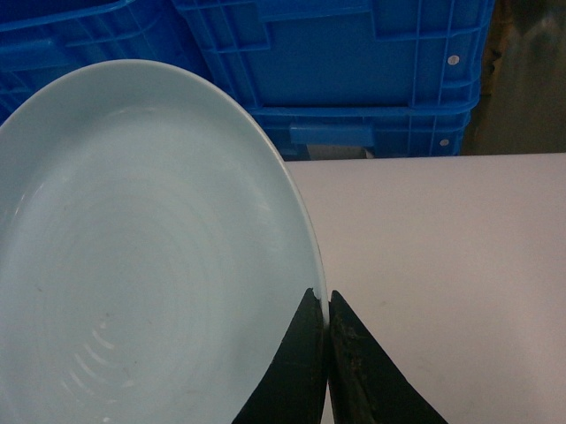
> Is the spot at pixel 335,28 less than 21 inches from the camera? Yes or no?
yes
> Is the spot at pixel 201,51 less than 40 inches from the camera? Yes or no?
yes
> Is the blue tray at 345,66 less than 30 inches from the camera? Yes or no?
yes
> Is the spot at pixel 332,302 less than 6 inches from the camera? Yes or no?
yes
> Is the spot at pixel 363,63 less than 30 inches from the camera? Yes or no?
yes
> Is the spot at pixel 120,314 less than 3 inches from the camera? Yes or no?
no
